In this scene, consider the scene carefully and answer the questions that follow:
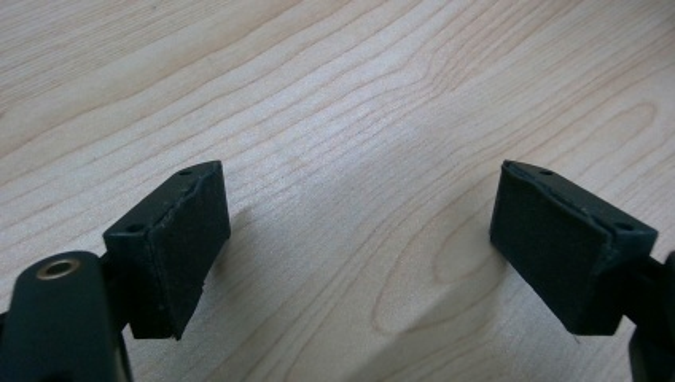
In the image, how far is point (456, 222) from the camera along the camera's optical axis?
0.339 ft

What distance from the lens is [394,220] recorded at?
10.3 centimetres

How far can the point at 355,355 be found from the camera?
0.089 metres

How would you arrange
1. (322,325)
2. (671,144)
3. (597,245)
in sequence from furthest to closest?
(671,144) → (322,325) → (597,245)

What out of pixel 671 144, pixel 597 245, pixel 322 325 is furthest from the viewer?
pixel 671 144

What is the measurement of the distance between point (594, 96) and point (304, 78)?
10.5 cm

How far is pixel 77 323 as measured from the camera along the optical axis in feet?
0.164

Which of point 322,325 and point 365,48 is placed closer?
point 322,325

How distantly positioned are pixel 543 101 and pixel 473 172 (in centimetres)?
4.1

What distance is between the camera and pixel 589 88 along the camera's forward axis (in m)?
0.125

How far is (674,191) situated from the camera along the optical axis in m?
0.108

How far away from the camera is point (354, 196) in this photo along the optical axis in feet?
0.348

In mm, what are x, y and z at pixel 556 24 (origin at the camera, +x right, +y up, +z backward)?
(89, 67, -137)

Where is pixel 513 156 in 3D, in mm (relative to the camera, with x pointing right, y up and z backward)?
(58, 11, -113)

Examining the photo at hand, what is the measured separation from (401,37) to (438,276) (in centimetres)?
9.1

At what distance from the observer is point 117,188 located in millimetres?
105

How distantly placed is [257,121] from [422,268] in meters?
0.071

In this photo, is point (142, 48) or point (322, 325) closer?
point (322, 325)

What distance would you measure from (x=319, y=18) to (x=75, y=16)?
96mm

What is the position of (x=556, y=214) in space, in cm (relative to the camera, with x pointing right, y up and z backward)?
(4.5, -0.5, -7.0)

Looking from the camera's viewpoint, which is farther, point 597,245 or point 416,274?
point 416,274

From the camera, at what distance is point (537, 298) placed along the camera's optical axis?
9.5 cm

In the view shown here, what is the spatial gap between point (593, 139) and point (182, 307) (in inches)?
5.27
